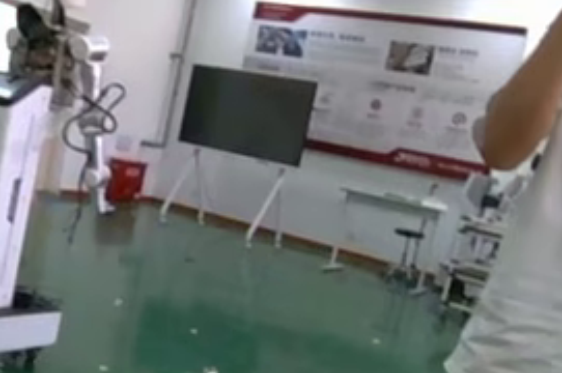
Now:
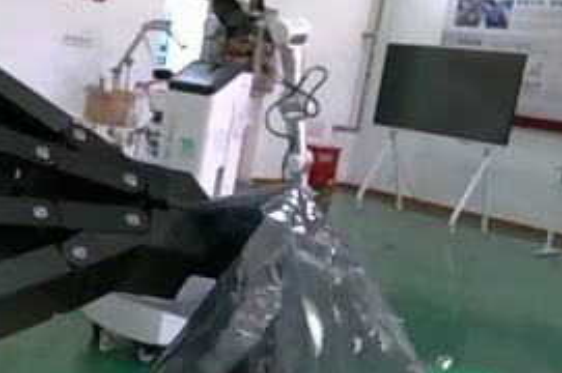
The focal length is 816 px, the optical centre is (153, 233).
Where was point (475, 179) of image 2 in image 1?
[270, 197]
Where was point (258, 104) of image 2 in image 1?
[57, 118]
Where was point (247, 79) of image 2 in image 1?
[47, 93]
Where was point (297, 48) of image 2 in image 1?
[96, 65]
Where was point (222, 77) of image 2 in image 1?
[22, 89]
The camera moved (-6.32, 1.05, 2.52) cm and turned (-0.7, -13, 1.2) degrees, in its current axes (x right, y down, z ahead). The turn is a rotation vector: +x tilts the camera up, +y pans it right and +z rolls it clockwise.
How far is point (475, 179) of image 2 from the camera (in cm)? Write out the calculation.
In image 1: (270, 197)
Lens distortion: small
Corrected for the turn = (270, 197) rotated by (0.7, 13, -1.2) degrees = (468, 180)
Shift in x = 468 − 475 = -7 px, too small to triangulate
Estimated depth ≈ 748.9 cm
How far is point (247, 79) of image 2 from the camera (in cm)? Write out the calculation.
In image 1: (47, 93)
Lens distortion: small
Corrected for the turn = (47, 93) rotated by (0.7, 13, -1.2) degrees = (230, 84)
Shift in x = 230 − 247 = -17 px
Pixels from centre = 230 − 153 = 77 px
Depth = (focal length × move right − pixels from centre × move ahead) ÷ shift = (816 × (-6.32) − 77 × 2.52) ÷ (-17) = (-5157.12 − 194.04) ÷ (-17) = -5351.16 ÷ (-17) = 314.8 cm
